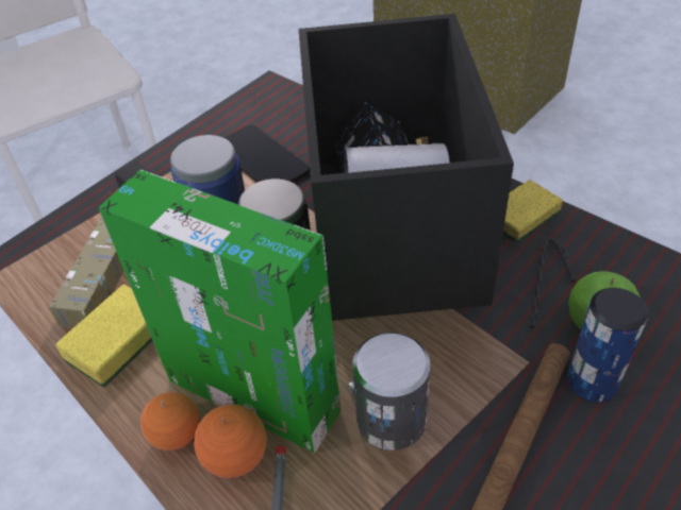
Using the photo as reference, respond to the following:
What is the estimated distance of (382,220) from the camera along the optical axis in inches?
29.35

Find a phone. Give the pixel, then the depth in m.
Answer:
[265, 156], 1.070 m

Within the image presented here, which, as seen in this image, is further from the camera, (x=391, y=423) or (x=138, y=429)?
(x=138, y=429)

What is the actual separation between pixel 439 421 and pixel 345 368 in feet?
0.403

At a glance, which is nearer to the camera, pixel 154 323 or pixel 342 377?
pixel 154 323

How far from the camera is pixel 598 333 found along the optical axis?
69.0 centimetres

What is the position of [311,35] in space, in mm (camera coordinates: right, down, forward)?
(-37, -278, 904)

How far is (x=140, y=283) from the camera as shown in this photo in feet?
2.214

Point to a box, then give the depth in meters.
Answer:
(231, 303), 0.611 meters

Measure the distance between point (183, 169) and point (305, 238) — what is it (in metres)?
0.357

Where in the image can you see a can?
[607, 343]

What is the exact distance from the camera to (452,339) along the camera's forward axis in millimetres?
832

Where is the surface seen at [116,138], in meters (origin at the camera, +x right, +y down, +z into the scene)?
(-0.804, -0.418, 2.558)

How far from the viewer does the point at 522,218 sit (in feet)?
3.051

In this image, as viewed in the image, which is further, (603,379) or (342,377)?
(342,377)

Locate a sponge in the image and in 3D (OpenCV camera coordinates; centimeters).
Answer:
(106, 338), at (-26.8, 9.6, 81.8)

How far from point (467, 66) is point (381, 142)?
5.40 inches

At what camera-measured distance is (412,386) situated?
66.4 centimetres

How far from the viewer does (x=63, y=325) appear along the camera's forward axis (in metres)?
0.874

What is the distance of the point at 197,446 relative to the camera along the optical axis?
0.700 meters

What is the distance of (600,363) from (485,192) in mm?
205
